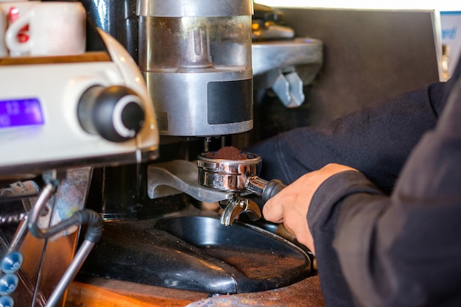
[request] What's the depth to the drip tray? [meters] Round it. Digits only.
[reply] 1.18
